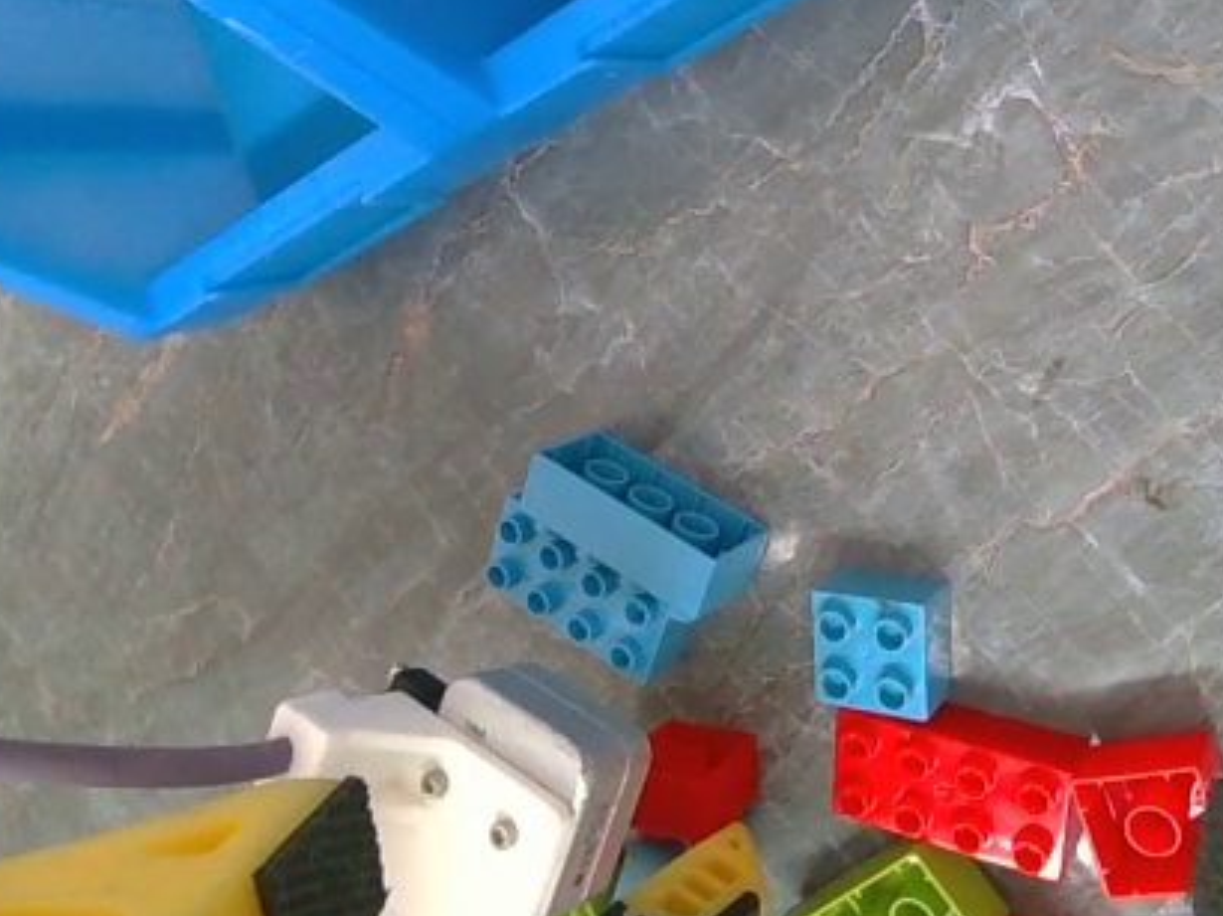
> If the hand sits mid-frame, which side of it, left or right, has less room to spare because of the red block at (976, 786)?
right
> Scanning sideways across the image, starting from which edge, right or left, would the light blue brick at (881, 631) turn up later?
left
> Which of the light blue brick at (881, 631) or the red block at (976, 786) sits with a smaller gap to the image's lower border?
the red block
